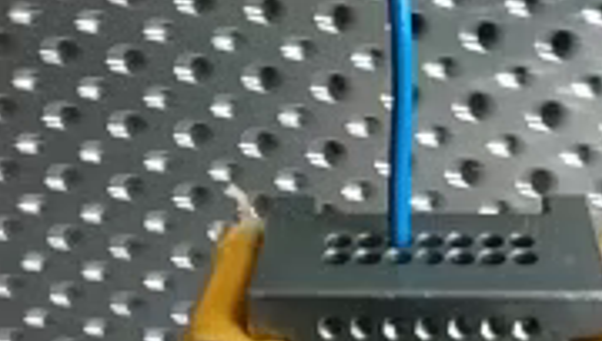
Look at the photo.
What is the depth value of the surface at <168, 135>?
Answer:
298 millimeters
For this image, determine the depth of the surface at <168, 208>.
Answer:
309 millimeters
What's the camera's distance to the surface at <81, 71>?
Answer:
298 millimeters
